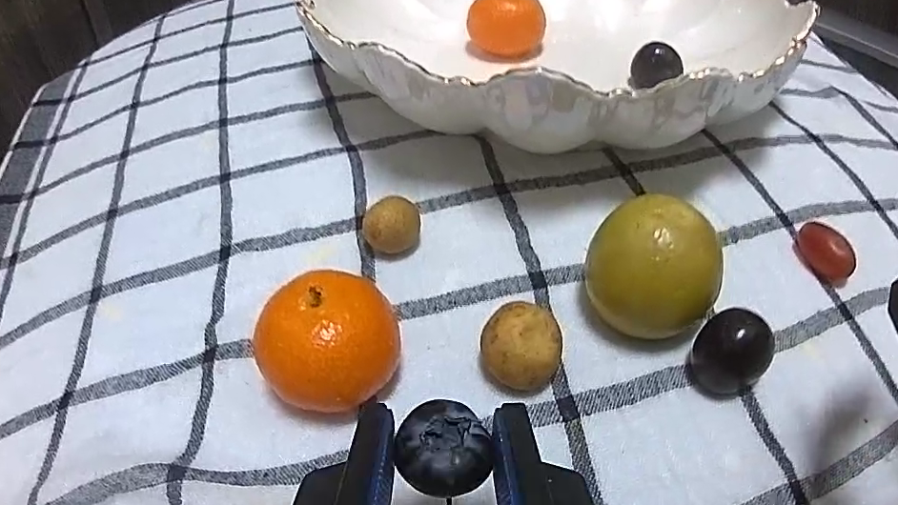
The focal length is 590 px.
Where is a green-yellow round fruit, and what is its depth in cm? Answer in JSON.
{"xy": [652, 265], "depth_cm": 17.2}
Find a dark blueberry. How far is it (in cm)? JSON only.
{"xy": [442, 463], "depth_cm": 11.2}
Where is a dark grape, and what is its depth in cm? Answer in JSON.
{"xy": [657, 65], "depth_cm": 27.8}
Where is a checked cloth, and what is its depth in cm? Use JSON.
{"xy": [145, 349], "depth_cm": 20.3}
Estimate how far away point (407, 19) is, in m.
0.35
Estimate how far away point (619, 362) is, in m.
0.19
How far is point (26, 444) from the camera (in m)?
0.17
